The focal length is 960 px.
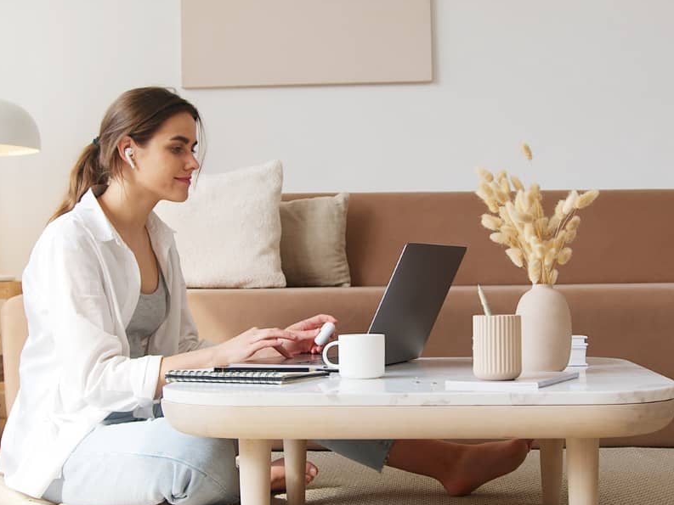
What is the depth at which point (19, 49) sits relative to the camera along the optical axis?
12.7 ft

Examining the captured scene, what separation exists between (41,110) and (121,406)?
2375mm

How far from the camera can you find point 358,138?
374cm

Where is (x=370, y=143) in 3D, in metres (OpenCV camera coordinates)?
(0.13, -0.42, 3.73)

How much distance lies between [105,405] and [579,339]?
35.1 inches

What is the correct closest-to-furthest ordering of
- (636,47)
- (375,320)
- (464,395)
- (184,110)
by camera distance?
(464,395) → (375,320) → (184,110) → (636,47)

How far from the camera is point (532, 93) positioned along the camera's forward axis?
3.68 m

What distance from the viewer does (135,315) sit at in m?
2.07

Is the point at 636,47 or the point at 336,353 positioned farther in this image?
the point at 636,47

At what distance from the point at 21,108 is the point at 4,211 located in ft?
2.21

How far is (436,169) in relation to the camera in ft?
12.2

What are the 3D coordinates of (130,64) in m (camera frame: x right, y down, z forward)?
(-0.81, -0.74, 3.82)

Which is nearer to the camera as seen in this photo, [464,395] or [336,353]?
[464,395]

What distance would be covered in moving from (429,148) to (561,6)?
746mm

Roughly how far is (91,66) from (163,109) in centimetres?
197

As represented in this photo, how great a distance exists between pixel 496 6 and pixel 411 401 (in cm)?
266

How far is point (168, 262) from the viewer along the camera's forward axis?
2171 mm

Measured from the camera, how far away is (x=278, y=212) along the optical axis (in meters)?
3.16

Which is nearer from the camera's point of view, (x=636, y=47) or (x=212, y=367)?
(x=212, y=367)

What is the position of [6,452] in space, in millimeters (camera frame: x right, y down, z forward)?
(-661, 402, 1960)

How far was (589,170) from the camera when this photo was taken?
12.0 feet

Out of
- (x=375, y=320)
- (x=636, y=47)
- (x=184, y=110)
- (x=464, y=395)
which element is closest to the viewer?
(x=464, y=395)

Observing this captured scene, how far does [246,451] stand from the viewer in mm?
1480
